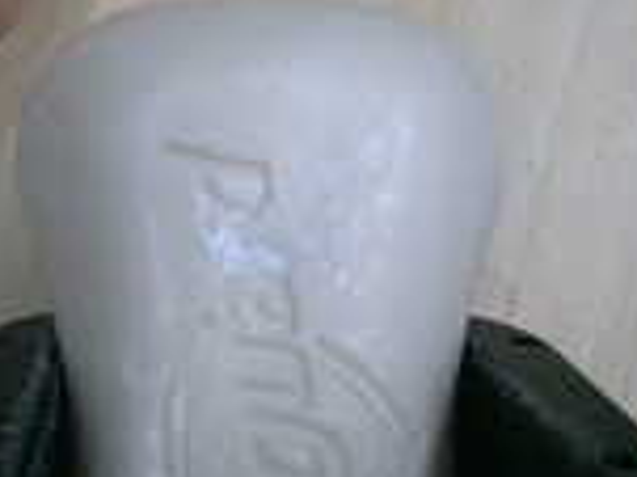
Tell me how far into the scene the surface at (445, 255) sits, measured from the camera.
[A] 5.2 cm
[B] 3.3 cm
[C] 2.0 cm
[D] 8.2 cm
[D]
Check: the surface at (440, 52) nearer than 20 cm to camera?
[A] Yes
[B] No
[A]
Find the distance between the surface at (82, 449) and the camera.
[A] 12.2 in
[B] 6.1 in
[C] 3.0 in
[C]
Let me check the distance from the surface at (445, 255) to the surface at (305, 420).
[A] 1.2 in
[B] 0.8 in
[B]
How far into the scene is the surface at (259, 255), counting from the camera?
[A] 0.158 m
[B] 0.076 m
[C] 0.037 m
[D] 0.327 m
[B]
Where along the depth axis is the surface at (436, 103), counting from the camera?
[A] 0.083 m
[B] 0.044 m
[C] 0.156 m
[A]
